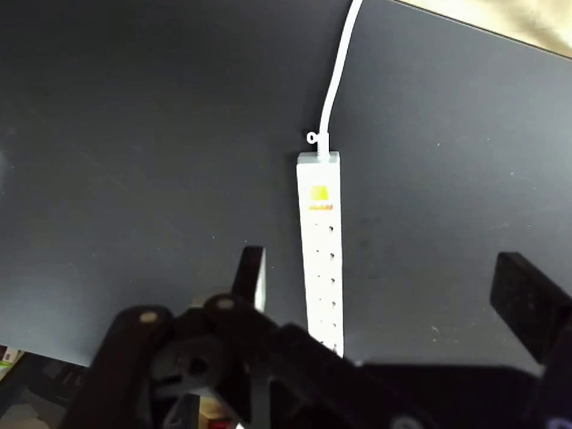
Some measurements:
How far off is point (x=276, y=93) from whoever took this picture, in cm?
50.2 centimetres
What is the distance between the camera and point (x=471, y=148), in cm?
50.8 centimetres
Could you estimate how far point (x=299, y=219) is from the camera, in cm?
58.4 centimetres
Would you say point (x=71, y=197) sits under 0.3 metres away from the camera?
no
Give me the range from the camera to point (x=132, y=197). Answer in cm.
59.8 centimetres
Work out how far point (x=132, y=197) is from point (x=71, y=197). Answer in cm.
8.7 centimetres
